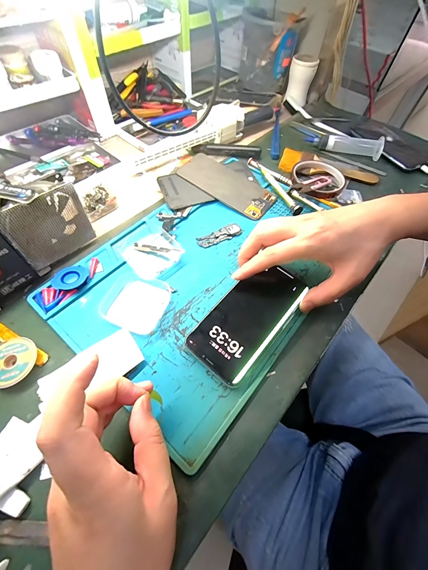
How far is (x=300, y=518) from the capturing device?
35.7 centimetres

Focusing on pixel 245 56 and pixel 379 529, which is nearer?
pixel 379 529

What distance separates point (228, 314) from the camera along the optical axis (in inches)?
10.35

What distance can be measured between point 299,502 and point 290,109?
0.720 meters

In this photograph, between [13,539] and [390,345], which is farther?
[390,345]

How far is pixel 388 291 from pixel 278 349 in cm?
113.0

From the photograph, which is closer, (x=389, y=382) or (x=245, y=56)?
(x=389, y=382)

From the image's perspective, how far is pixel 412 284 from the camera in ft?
3.490

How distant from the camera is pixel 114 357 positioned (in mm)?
240

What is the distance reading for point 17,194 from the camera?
0.232 m

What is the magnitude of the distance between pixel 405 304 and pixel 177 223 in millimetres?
1101

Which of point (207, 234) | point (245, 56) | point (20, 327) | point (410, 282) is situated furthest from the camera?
point (410, 282)

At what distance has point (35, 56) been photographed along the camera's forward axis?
0.340 metres

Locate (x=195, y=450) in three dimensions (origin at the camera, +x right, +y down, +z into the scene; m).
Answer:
(-0.015, 0.139, 0.208)

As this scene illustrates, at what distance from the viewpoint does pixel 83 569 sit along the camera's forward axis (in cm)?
11.9

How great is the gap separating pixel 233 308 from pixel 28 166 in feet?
1.310

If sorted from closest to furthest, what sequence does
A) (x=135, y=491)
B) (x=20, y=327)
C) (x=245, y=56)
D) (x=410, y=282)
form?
1. (x=135, y=491)
2. (x=20, y=327)
3. (x=245, y=56)
4. (x=410, y=282)

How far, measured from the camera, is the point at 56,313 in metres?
0.266

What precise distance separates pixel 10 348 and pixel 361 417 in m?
0.524

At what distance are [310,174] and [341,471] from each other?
462 mm

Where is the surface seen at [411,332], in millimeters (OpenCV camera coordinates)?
(784, 188, 987)

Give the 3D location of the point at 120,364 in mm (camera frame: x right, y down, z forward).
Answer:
(-89, 76, 238)

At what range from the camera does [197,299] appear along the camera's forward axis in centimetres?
28.7
